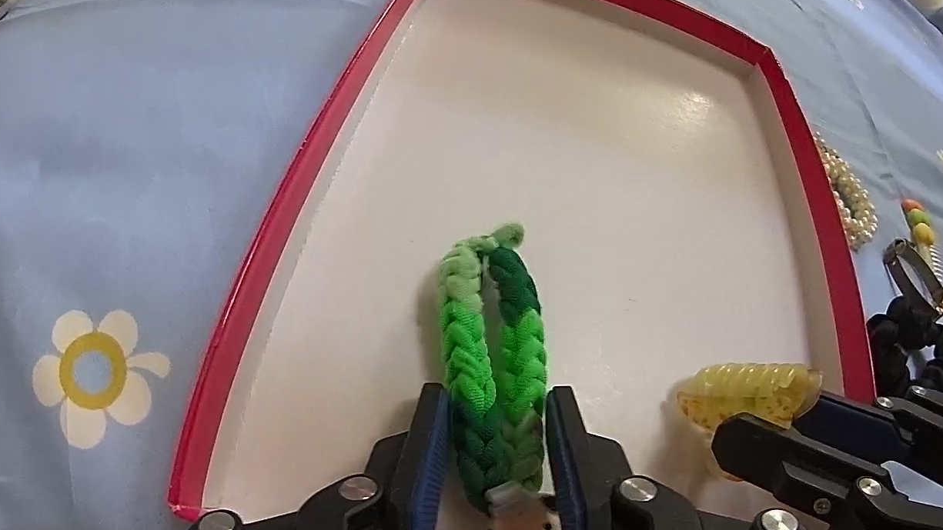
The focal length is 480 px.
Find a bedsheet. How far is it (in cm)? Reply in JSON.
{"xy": [96, 170], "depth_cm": 13.5}
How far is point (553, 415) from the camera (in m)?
0.109
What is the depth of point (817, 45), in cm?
31.9
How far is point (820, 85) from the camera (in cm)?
28.7
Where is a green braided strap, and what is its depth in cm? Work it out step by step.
Pixel: (499, 417)
Edges: (445, 374), (545, 363)
Size in pixels = √((545 − 445)² + (374 − 363)²) = 101 px
Actual size ≈ 2.7 cm
Distance = focal length × actual size ÷ size in pixels = 480 × 2.7 ÷ 101 = 12.8 cm
